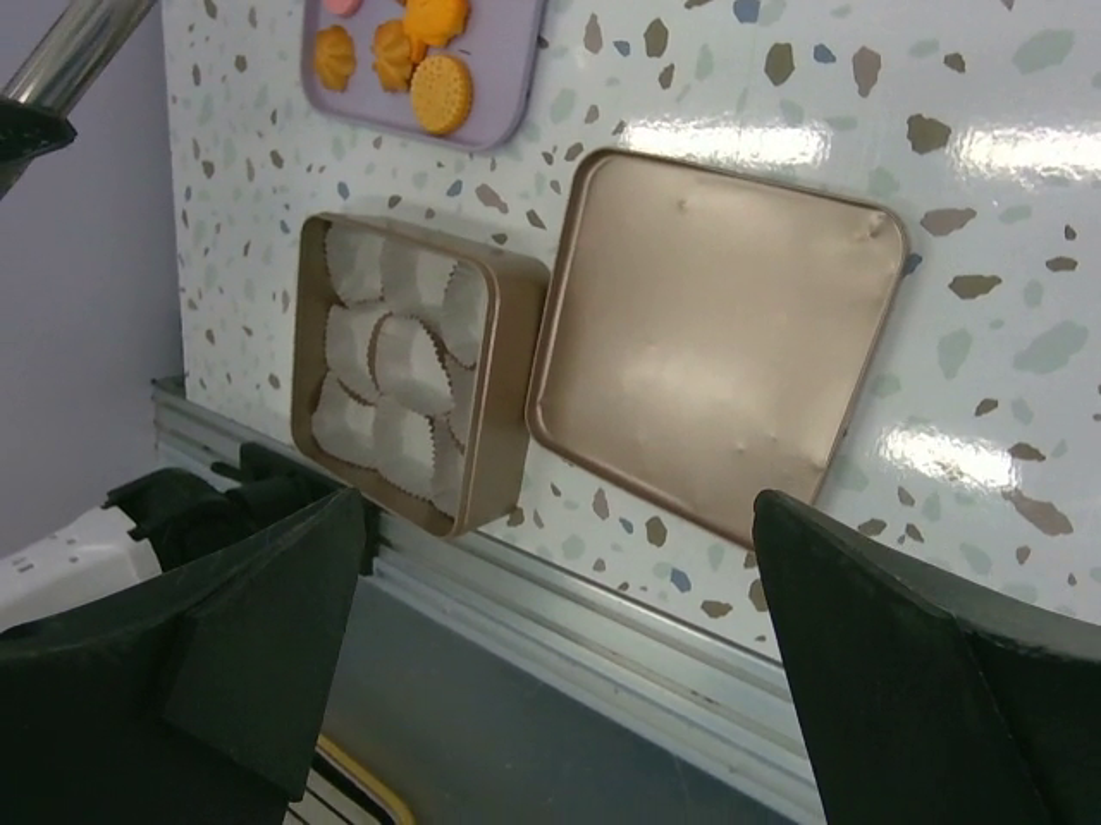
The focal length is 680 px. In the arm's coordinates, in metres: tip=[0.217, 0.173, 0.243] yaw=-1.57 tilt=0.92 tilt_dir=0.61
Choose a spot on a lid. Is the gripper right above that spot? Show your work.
Lid: pixel (716, 301)
Spot straight below the gripper: (843, 398)
Error right in the picture ≈ -0.067 m
Error up in the picture ≈ 0.047 m
Picture right, in the arm's axes = (cos(yaw), sin(yaw)) = (cos(-1.57), sin(-1.57)) = (0.001, -1.000)
Picture up, in the arm's axes = (-sin(yaw), cos(yaw)) = (1.000, 0.001)
Move = error right · picture right + error up · picture up = -0.067 · (0.001, -1.000) + 0.047 · (1.000, 0.001) = (0.047, 0.067) m
New position = tip + move = (0.217, 0.173) + (0.047, 0.067) = (0.264, 0.240) m
Length of the move = √(0.047² + 0.067²) = 0.082 m
Lined up (within 0.02 m)? 0.082 ≥ 0.02, so no
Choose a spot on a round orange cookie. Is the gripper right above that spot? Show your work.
Round orange cookie: pixel (441, 95)
Spot straight below the gripper: (843, 398)
Error right in the picture ≈ -0.250 m
Error up in the picture ≈ 0.178 m
Picture right, in the arm's axes = (cos(yaw), sin(yaw)) = (cos(-1.57), sin(-1.57)) = (0.001, -1.000)
Picture up, in the arm's axes = (-sin(yaw), cos(yaw)) = (1.000, 0.001)
Move = error right · picture right + error up · picture up = -0.250 · (0.001, -1.000) + 0.178 · (1.000, 0.001) = (0.178, 0.250) m
New position = tip + move = (0.217, 0.173) + (0.178, 0.250) = (0.395, 0.423) m
Length of the move = √(0.178² + 0.250²) = 0.307 m
Lined up (within 0.02 m)? 0.307 ≥ 0.02, so no
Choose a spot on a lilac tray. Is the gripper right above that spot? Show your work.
Lilac tray: pixel (499, 38)
Spot straight below the gripper: (843, 398)
Error right in the picture ≈ -0.208 m
Error up in the picture ≈ 0.206 m
Picture right, in the arm's axes = (cos(yaw), sin(yaw)) = (cos(-1.57), sin(-1.57)) = (0.001, -1.000)
Picture up, in the arm's axes = (-sin(yaw), cos(yaw)) = (1.000, 0.001)
Move = error right · picture right + error up · picture up = -0.208 · (0.001, -1.000) + 0.206 · (1.000, 0.001) = (0.206, 0.208) m
New position = tip + move = (0.217, 0.173) + (0.206, 0.208) = (0.423, 0.381) m
Length of the move = √(0.206² + 0.208²) = 0.293 m
Lined up (within 0.02 m)? 0.293 ≥ 0.02, so no
